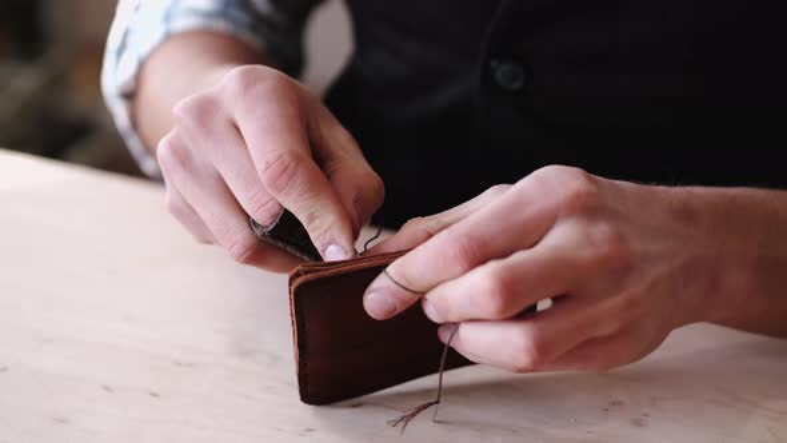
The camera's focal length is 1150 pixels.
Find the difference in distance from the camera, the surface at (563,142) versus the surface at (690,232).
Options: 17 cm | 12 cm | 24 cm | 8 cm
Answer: 17 cm
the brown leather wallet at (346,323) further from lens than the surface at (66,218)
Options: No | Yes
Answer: No
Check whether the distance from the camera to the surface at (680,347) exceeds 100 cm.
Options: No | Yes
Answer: No
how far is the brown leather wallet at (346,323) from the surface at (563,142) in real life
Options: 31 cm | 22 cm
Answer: 22 cm
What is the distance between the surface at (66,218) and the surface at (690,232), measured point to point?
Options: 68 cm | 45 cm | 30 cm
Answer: 30 cm
